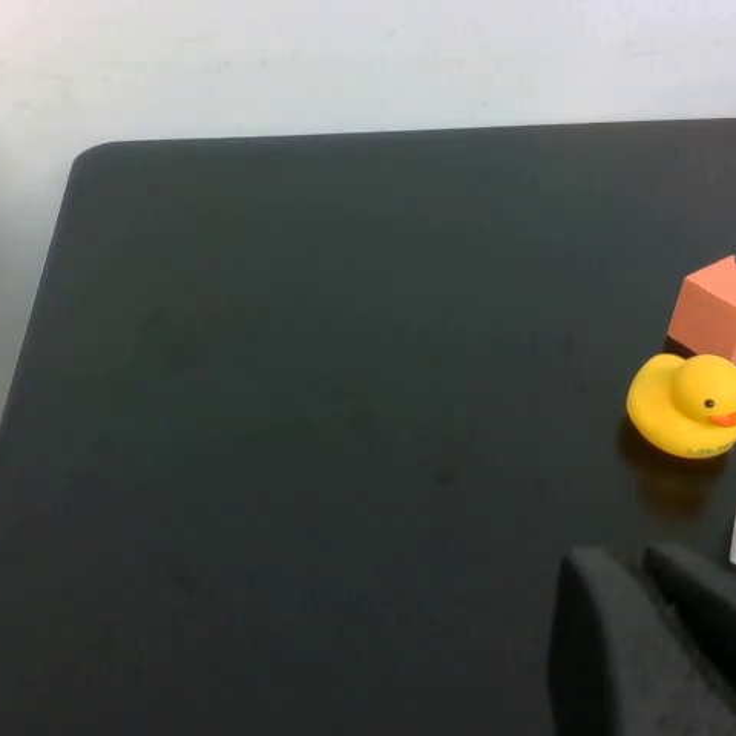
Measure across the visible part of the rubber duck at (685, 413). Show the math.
Actual size ~ 4.3 cm
Edge pixels: (685, 359), (685, 457)
Size in the image = 457 - 359 = 98 px
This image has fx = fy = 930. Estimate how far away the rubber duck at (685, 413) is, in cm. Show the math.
Depth = focal length * actual size / size in the image = 930 * 4.3 / 98 = 40.8 cm
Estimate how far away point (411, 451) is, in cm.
42.7
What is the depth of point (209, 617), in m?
0.360
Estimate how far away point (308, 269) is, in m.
0.542
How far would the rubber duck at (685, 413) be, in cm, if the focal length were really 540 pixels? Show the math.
Depth = focal length * actual size / size in the image = 540 * 4.3 / 98 = 23.7 cm
